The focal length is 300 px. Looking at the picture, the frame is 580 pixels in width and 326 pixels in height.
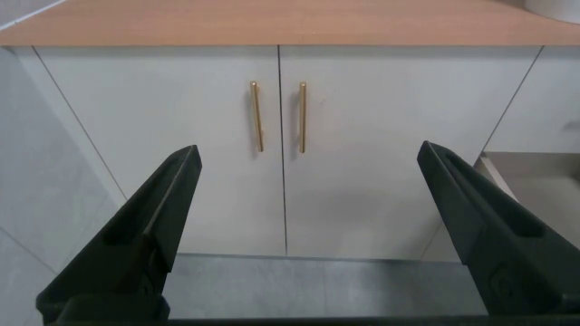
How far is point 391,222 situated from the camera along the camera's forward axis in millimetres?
758

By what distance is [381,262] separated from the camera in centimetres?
94.4

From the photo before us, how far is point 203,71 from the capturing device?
46.4 centimetres

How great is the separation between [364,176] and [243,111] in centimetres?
29.6

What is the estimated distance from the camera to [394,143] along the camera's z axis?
570 millimetres

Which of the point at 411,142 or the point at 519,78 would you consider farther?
the point at 411,142

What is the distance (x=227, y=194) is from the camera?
2.267ft

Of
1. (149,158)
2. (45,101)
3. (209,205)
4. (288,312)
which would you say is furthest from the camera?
(288,312)

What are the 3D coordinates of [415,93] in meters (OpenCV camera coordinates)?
(0.212, -0.120, 0.487)

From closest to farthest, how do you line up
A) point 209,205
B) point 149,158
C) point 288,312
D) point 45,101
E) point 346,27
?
point 346,27 < point 45,101 < point 149,158 < point 209,205 < point 288,312

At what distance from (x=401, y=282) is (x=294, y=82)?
0.73 meters

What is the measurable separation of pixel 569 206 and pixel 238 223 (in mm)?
795

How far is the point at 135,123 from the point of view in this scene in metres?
0.55

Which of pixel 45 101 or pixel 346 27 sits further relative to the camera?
pixel 45 101

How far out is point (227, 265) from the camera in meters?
0.94

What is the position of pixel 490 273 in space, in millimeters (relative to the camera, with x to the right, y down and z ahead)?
(60, 32, 86)

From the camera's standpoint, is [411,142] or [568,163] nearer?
[411,142]

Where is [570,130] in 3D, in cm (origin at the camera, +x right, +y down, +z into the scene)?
(51.9, -6.5, 53.3)

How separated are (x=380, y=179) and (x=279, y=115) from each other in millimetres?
276

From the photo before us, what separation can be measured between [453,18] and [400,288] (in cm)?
75.1

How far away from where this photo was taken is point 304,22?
1.415 feet

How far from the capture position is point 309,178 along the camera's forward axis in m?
0.65

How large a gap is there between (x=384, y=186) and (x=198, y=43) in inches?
18.71
